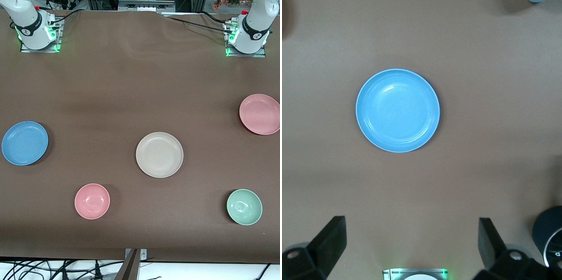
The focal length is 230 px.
What is the distance between the camera and the point at (400, 132)? Use inches. A rough figure will do.
22 in.
Quick one: how much further out is the blue plate near (398, 111) than the point at (483, 238)? Use inches. A rough figure will do.
17 in.
How far away from the viewer does the point at (550, 80) sit? Use inches. A rough figure will do.
21 in.
